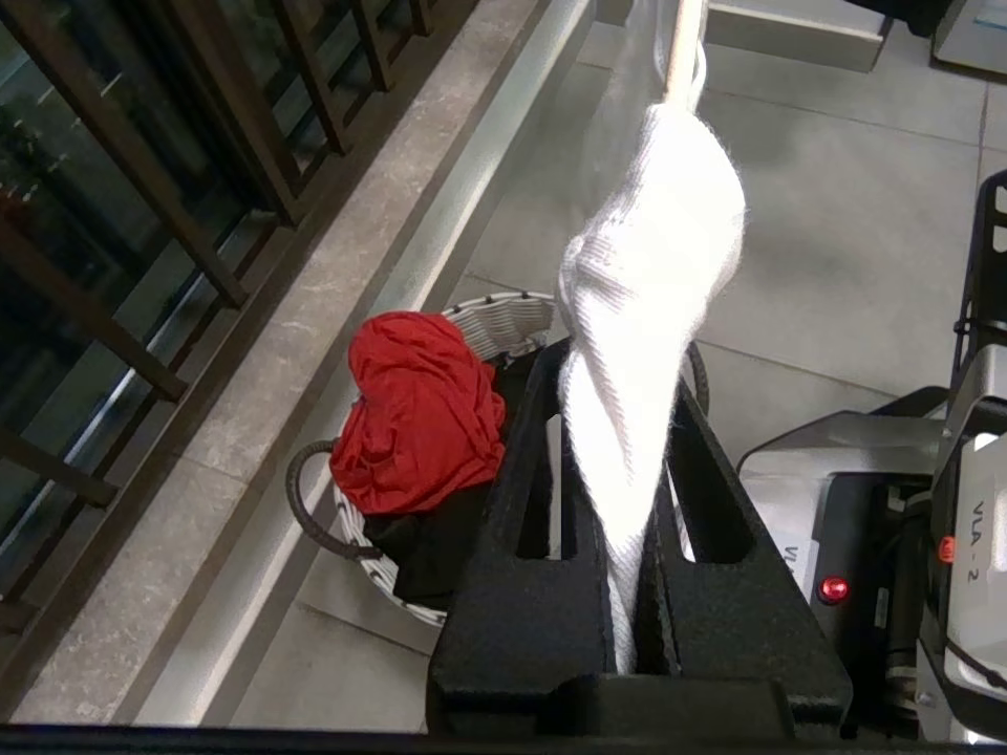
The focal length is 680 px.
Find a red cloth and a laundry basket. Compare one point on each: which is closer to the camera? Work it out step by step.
Red cloth: at (418, 452), depth ~ 65.2 cm
Laundry basket: at (501, 321), depth ~ 77.1 cm
Depths: 65.2 < 77.1
Closer to the camera: red cloth
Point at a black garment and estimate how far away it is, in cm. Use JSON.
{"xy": [427, 541], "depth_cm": 64.6}
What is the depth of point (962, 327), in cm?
60.9
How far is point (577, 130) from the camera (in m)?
1.362
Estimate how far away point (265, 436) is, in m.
0.760
